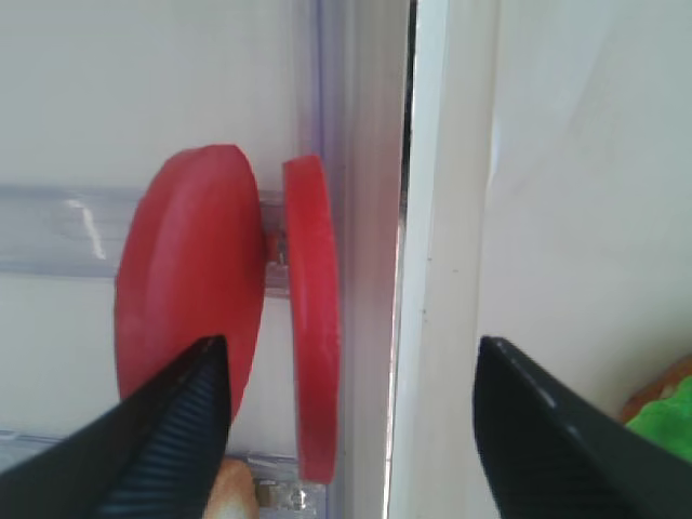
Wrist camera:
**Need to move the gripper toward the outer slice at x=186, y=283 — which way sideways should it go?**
Left

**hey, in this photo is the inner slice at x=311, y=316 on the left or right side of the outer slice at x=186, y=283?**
Right

